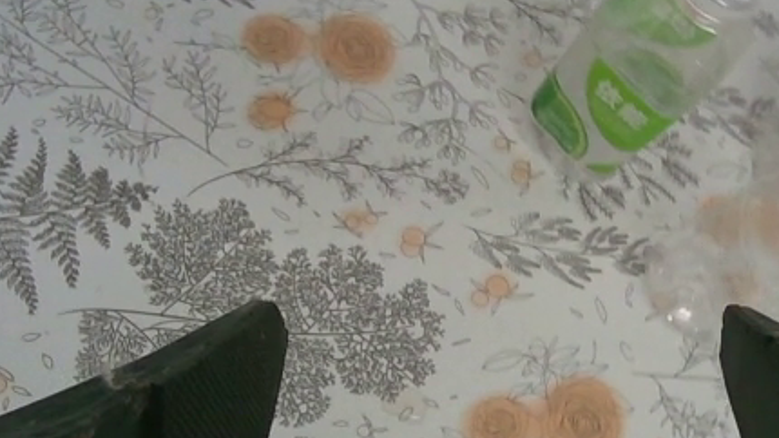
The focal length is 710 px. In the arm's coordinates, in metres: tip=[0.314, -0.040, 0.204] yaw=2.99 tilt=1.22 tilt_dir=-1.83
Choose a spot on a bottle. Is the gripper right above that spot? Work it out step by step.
Bottle: pixel (671, 31)
Where the gripper would land: (382, 401)
Gap right in the picture ≈ 0.083 m
Gap up in the picture ≈ 0.126 m
Picture right, in the arm's axes = (cos(yaw), sin(yaw)) = (cos(2.99), sin(2.99)) = (-0.989, 0.151)
Picture up, in the arm's axes = (-sin(yaw), cos(yaw)) = (-0.151, -0.989)
Move = gap right × picture right + gap up × picture up = 0.083 × (-0.989, 0.151) + 0.126 × (-0.151, -0.989) = (-0.101, -0.112) m
Target = tip + move = (0.314, -0.040) + (-0.101, -0.112) = (0.213, -0.152) m
Length of the move = √((-0.101)² + (-0.112)²) = 0.151 m
Lined up (within 0.02 m)? 0.151 ≥ 0.02, so no
